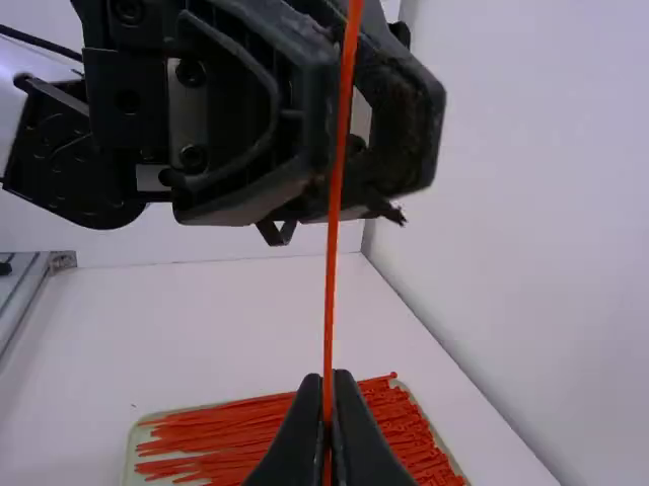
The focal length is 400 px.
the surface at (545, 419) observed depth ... 524 millimeters
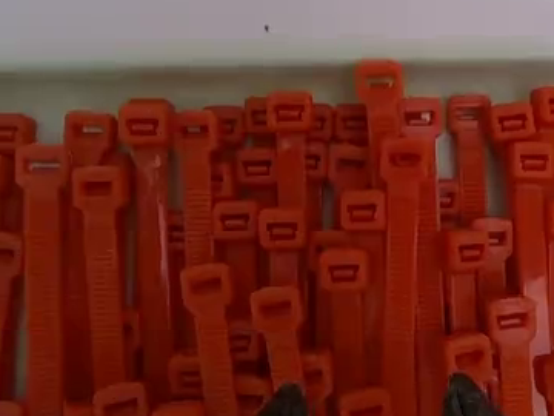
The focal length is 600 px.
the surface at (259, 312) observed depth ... 116 millimeters
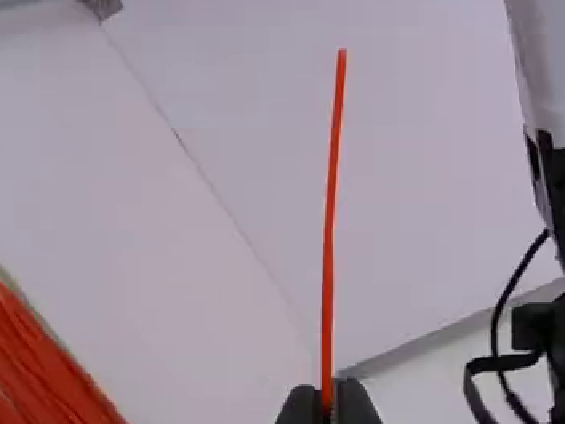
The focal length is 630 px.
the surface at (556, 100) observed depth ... 232 millimeters
